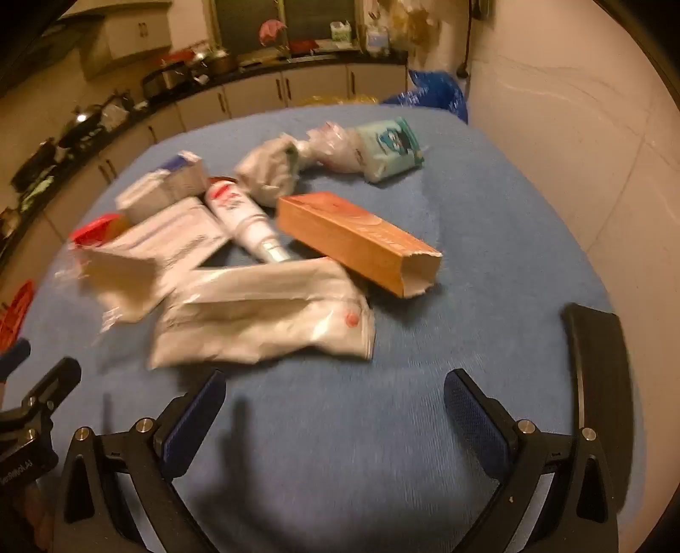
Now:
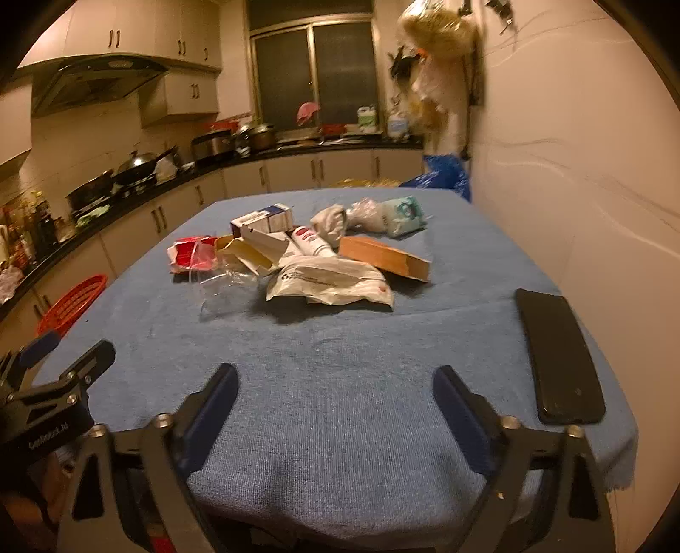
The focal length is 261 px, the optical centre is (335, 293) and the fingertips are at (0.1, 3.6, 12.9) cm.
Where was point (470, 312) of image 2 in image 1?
[503, 360]
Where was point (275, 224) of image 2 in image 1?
[179, 188]
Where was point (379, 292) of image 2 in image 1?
[346, 331]
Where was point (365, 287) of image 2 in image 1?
[318, 319]
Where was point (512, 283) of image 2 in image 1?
[561, 288]
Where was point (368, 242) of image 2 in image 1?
[326, 214]
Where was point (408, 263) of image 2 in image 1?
[403, 271]
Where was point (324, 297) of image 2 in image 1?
[242, 348]
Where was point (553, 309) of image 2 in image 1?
[610, 349]
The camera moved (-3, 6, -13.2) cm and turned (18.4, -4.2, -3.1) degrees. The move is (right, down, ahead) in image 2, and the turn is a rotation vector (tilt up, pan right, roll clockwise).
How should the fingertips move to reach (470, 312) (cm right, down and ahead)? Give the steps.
Same point in image 1: (503, 360)
Lens distortion: noticeable, but triangulation still works here
With the camera's turn undone = (503, 360) rotated by (-18.4, 4.2, 3.1) degrees = (556, 481)
Shift in y = 481 - 312 = 169 px
Pixels from centre = 481 - 293 = 188 px
Depth = (focal length * move down - pixels from centre * move ahead) / shift = (261 * 6 - 188 * (-13.2)) / 169 = (1566 - (-2481.6)) / 169 = 4047.6 / 169 = 24.0 cm
Right of the camera ~ 13.8 cm
Down from the camera ~ 2.0 cm
Offset = (right, down, depth) - fingertips = (13.8, 2.0, 24.0) - (0.1, 3.6, 12.9) = (13.7, -1.6, 11.1) cm
Is that point where the fingertips would close? no
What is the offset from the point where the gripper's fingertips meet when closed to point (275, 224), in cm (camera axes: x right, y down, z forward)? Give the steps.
Same point in image 1: (179, 188)
Lens distortion: too large to triangulate
Estimated depth ~ 32.7 cm
Right of the camera ~ -7.9 cm
Down from the camera ~ -8.9 cm
Offset = (right, down, depth) - fingertips = (-7.9, -8.9, 32.7) - (0.1, 3.6, 12.9) = (-8.0, -12.5, 19.8) cm
Is that point where the fingertips would close? no
